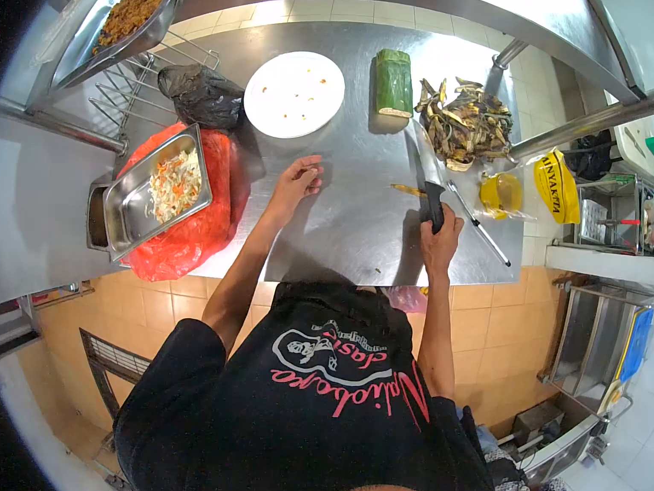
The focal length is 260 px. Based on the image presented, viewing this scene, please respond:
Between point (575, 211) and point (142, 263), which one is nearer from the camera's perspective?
point (575, 211)

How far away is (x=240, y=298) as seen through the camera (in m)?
0.418

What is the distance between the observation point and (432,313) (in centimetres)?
43.5

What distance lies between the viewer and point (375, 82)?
51.7cm

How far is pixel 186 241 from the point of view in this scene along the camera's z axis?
18.56 inches

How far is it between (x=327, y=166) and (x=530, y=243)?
62.30 inches

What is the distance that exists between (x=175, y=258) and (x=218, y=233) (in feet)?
0.364

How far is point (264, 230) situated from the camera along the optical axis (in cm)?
43.8

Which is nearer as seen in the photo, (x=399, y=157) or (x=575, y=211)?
(x=575, y=211)

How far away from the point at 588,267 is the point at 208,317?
5.334 feet

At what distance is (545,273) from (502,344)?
591 millimetres

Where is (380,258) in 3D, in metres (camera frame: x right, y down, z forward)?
(0.116, 0.028, 0.558)

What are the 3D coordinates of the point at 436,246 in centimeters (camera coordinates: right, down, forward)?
(20.6, 0.2, 46.5)

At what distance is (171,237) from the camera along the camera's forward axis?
46.8 centimetres

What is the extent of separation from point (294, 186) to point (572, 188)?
49.1cm

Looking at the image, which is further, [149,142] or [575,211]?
[149,142]

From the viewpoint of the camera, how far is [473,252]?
1.788 ft

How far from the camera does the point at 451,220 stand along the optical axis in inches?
18.85

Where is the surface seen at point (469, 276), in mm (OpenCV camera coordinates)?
(331, 74, 547)

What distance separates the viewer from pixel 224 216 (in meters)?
0.527

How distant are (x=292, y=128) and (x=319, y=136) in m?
0.066
